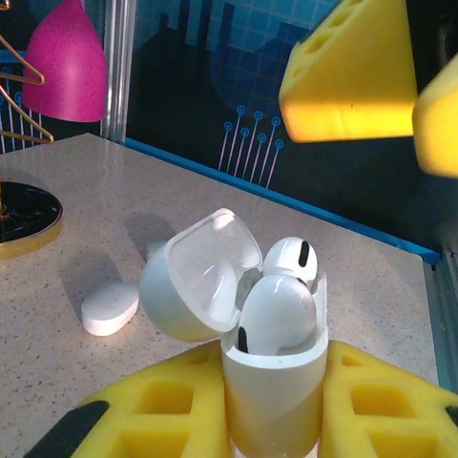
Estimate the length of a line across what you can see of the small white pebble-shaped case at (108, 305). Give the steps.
True span ≈ 4.4 cm
Opposite edges: (97, 289), (122, 326)
Span in pixels = sqrt((122 - 97)^2 + (326 - 289)^2) = 45 px
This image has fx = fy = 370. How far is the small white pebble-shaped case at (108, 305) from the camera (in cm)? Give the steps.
Depth = focal length * true span / span in pixels = 370 * 4.4 / 45 = 36.2 cm
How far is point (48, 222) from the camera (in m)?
0.438
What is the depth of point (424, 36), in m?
0.127
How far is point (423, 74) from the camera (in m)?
0.131
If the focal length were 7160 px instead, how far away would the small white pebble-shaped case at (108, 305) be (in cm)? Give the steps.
Depth = focal length * true span / span in pixels = 7160 * 4.4 / 45 = 700.1 cm
